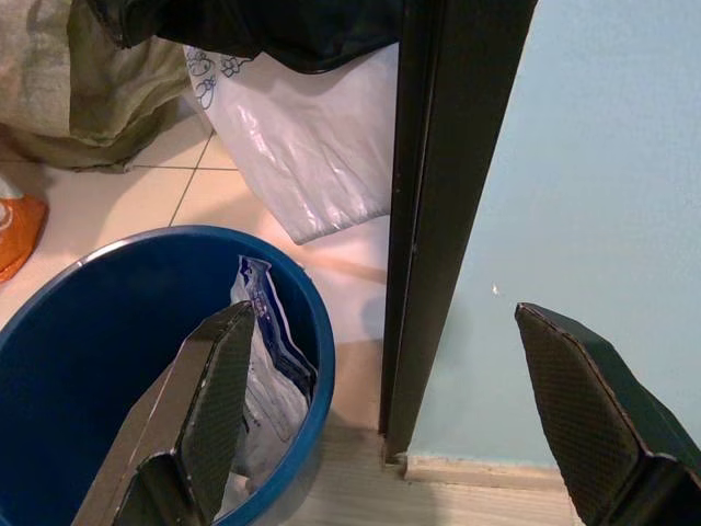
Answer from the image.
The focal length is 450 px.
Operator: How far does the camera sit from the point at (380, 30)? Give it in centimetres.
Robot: 42.5 centimetres.
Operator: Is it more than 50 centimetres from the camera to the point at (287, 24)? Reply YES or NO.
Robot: NO.
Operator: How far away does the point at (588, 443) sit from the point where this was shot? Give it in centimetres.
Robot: 8.0 centimetres.
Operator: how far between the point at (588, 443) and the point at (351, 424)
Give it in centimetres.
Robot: 61.6 centimetres.
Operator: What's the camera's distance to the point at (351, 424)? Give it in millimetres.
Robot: 657 millimetres.
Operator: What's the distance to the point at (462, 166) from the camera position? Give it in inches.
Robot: 6.4 inches.
